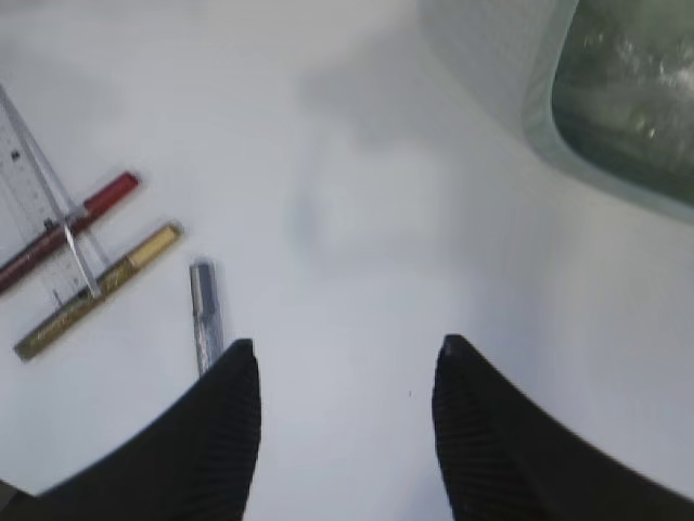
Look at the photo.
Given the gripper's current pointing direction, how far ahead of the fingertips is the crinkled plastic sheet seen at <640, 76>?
about 22.0 cm
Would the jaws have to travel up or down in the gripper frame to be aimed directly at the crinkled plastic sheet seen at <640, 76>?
up
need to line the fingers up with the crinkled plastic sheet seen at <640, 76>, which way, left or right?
right
